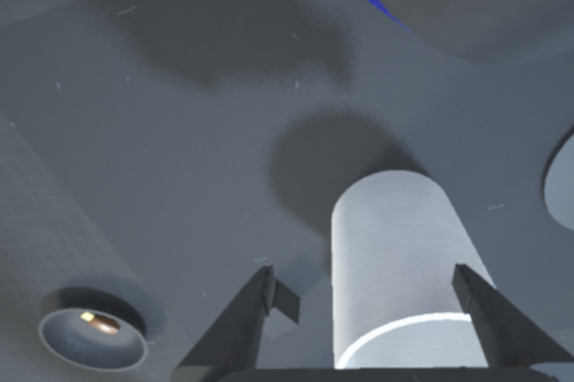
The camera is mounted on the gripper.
(1) Can you tell me how I should move the hand, sideways, vertically and forward or back, to get to the block located at (282, 311)? Reply in plain English.
Solution: 4.7 centimeters left, 11.4 centimeters down and 8.4 centimeters forward, relative to the hand.
(2) how far is the mug located at (400, 276) in front of gripper along the direction its pointing
Tell me briefly.
Solution: The mug located at (400, 276): 1.6 centimeters.
(3) In the end effector's frame, what displacement reaches the plug located at (102, 323)? Answer in a sentence.
Solution: You'd move 19.3 centimeters left, 14.0 centimeters down and 9.5 centimeters forward.
(4) If the hand keeps moving straight where it points, how far until the fingertips are level with the bowl located at (93, 343)? Tell me briefly.
Solution: 10.6 centimeters more.
(5) Does the end effector need a leftward or rightward shift to align with the mug located at (400, 276)? Tell me briefly.
Solution: Right!
